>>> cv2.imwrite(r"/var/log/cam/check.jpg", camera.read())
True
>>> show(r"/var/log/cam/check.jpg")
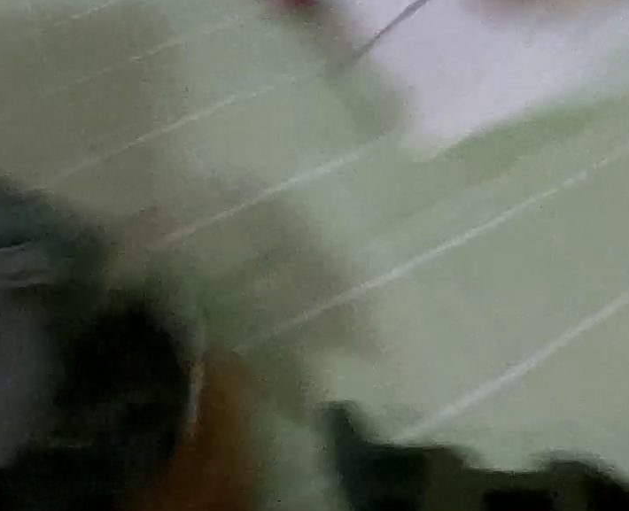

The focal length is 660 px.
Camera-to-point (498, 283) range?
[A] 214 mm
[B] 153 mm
[A]
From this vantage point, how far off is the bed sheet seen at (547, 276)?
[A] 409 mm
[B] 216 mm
[B]
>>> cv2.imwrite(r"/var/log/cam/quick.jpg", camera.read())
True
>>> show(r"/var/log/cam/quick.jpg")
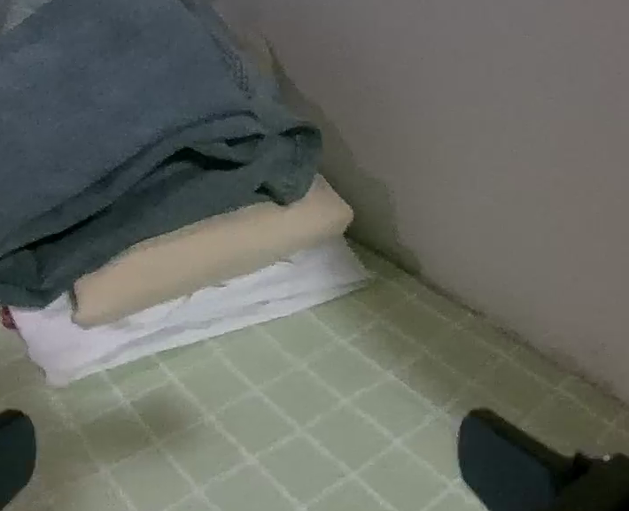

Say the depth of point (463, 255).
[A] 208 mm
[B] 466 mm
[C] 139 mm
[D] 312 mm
[B]
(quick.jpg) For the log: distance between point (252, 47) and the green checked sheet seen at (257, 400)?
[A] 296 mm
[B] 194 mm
[A]
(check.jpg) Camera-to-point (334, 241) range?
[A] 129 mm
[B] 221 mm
[B]
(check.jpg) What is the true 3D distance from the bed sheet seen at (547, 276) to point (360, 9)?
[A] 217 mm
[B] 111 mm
[B]
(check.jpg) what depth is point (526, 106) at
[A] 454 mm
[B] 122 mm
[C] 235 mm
[C]
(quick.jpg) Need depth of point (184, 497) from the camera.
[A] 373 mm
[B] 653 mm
[A]
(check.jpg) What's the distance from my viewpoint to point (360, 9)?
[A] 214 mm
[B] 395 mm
[A]
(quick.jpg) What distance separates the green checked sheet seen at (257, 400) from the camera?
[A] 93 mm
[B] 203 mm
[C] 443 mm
[C]
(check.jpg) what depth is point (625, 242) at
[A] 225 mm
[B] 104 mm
[A]
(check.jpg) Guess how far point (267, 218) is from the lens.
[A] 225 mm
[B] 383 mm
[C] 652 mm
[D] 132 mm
[A]
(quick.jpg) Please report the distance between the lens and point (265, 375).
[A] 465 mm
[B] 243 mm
[A]
